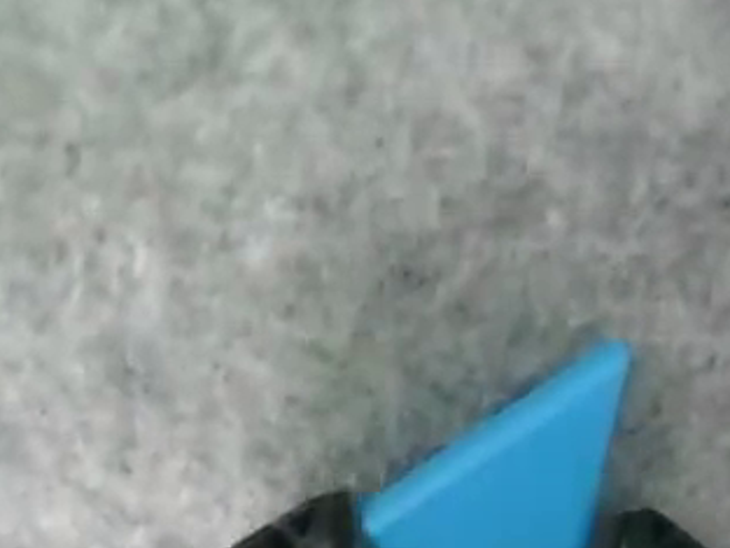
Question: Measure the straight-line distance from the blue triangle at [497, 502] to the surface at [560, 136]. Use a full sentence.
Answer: Measured point to point, the blue triangle at [497, 502] and the surface at [560, 136] are 4.0 cm apart.

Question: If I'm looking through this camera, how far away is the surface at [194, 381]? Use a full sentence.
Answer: The picture puts the surface at [194, 381] at a depth of 12.0 cm.

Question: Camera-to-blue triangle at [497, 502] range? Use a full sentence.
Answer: Relative to the camera, the blue triangle at [497, 502] sits at a depth of 11.4 cm.

